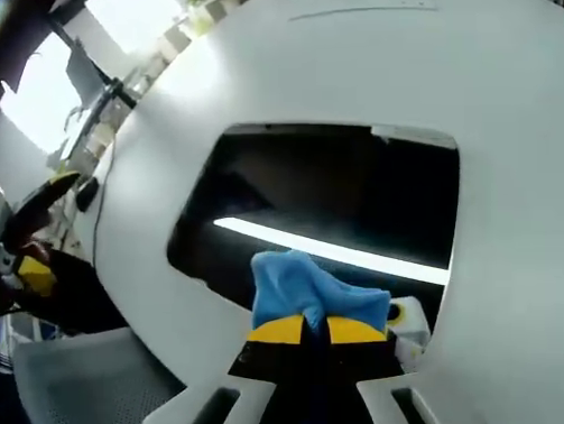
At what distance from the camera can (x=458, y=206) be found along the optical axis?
118 mm

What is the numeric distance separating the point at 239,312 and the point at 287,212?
0.260ft

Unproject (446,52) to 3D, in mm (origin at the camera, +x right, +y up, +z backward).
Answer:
(182, 185, -174)

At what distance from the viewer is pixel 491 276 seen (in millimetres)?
94

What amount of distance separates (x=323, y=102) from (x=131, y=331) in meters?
0.317

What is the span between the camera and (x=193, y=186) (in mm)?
228

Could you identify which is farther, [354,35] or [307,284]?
[354,35]

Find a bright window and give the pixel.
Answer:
(130, 9)

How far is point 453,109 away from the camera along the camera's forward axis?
14.6cm

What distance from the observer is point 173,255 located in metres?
0.202

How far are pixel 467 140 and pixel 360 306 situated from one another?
0.473 ft

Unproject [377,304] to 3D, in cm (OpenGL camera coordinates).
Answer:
(4.6, -4.6, -10.3)

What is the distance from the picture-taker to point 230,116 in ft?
0.872

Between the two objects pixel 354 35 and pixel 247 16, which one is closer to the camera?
pixel 354 35

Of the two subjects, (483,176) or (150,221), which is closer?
(483,176)

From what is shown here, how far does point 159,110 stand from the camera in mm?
410

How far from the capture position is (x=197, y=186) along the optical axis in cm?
22.4

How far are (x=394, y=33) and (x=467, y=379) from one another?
369mm
